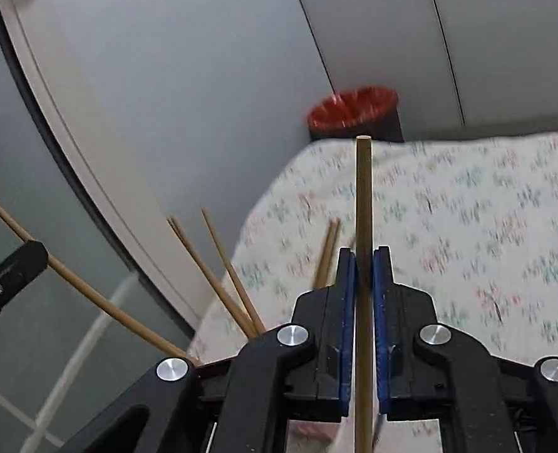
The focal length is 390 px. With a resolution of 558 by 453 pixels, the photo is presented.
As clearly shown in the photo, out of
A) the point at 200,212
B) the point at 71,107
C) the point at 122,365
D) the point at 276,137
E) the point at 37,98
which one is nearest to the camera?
the point at 37,98

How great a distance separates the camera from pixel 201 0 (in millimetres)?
718

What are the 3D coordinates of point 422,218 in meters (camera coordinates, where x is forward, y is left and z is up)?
(0.519, -0.201, 0.008)

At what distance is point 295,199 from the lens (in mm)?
662

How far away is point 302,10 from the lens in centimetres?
104.2

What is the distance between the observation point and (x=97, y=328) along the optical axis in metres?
0.43

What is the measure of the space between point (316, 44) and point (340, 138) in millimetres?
383

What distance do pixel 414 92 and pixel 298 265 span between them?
2.556 feet

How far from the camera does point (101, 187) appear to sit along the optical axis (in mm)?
439

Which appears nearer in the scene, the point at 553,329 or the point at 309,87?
the point at 553,329

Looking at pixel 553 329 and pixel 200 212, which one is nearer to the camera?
pixel 553 329

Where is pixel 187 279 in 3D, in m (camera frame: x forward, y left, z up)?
(0.553, 0.135, -0.079)

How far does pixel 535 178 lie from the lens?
46.0 cm

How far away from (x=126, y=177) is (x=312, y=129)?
644 mm

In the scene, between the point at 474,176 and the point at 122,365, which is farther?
the point at 474,176

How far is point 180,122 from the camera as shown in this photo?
704 millimetres

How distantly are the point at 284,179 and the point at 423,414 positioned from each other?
25.41 inches

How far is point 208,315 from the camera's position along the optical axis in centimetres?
54.8

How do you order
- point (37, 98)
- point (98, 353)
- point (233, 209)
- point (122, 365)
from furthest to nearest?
1. point (233, 209)
2. point (122, 365)
3. point (98, 353)
4. point (37, 98)

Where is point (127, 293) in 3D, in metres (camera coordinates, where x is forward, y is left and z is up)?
(0.475, 0.201, -0.092)

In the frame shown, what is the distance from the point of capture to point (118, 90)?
0.59 metres

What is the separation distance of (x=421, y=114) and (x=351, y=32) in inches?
13.34

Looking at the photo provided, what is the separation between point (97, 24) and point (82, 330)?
1.521ft
